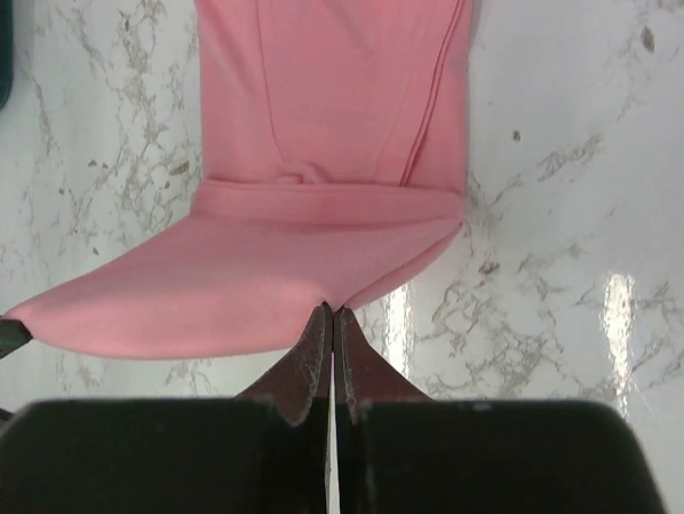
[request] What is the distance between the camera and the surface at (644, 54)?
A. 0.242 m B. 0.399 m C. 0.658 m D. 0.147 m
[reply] A.
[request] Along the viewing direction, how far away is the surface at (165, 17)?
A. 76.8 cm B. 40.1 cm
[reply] B.
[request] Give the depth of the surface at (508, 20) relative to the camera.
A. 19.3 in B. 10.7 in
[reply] B.
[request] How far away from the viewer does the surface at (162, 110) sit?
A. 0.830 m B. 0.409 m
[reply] B.
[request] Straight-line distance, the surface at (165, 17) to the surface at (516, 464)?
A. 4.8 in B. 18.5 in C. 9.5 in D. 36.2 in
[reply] B.
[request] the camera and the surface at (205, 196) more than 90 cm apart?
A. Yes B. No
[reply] B.
